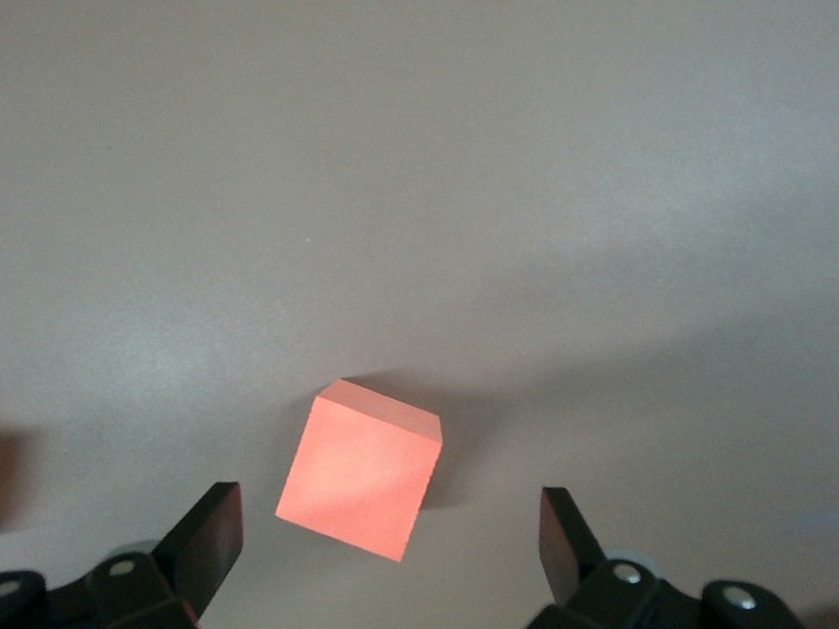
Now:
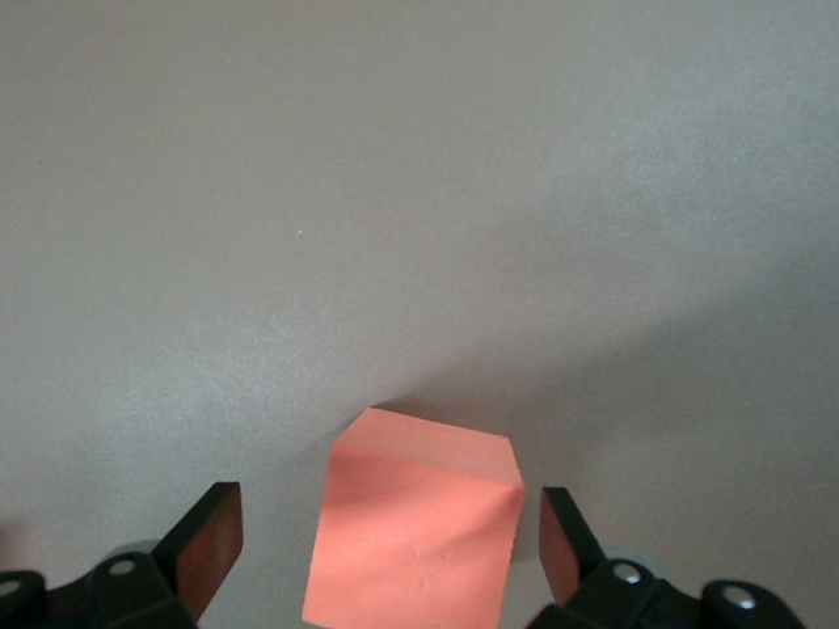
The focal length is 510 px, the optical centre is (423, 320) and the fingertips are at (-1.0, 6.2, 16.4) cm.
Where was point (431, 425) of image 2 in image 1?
[384, 397]
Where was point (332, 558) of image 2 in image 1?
[303, 478]
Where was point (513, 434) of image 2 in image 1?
[442, 413]
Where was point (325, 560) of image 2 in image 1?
[298, 478]
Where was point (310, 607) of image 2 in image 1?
[282, 508]
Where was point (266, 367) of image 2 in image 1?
[265, 337]
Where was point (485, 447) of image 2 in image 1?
[421, 418]
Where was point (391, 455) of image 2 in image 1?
[355, 411]
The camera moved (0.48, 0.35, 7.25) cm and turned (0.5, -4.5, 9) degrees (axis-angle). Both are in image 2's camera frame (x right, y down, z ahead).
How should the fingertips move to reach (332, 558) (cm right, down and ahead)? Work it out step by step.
In image 1: (303, 478)
Lens distortion: small
Corrected for the turn = (303, 478) rotated by (-0.5, 4.5, -9) degrees = (370, 494)
Shift in y = 494 - 558 = -64 px
Pixels from centre = 494 - 320 = 174 px
Depth = (focal length * move down - pixels from centre * move ahead) / shift = (510 * 0.35 - 174 * 7.25) / (-64) = (178.5 - 1261.5) / (-64) = -1083 / (-64) = 16.9 cm
Right of the camera = (x - centre x) * depth / focal length = (332 - 423) * 16.9 / 510 = -3.0 cm
Down from the camera = (y - centre y) * depth / focal length = (558 - 320) * 16.9 / 510 = 7.9 cm
From the fingertips = (right, down, depth) - fingertips = (-3.0, 7.9, 16.9) - (-1.0, 6.2, 16.4) = (-2.0, 1.7, 0.5) cm
Between the fingers? maybe
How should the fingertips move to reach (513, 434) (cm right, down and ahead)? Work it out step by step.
In image 1: (442, 413)
Lens distortion: small
Corrected for the turn = (442, 413) rotated by (-0.5, 4.5, -9) degrees = (497, 411)
Shift in y = 411 - 434 = -23 px
Pixels from centre = 411 - 320 = 91 px
Depth = (focal length * move down - pixels from centre * move ahead) / shift = (510 * 0.35 - 91 * 7.25) / (-23) = (178.5 - 659.75) / (-23) = -481.25 / (-23) = 20.9 cm
Right of the camera = (x - centre x) * depth / focal length = (513 - 423) * 20.9 / 510 = 3.7 cm
Down from the camera = (y - centre y) * depth / focal length = (434 - 320) * 20.9 / 510 = 4.7 cm
From the fingertips = (right, down, depth) - fingertips = (3.7, 4.7, 20.9) - (-1.0, 6.2, 16.4) = (4.7, -1.5, 4.5) cm
Between the fingers? no
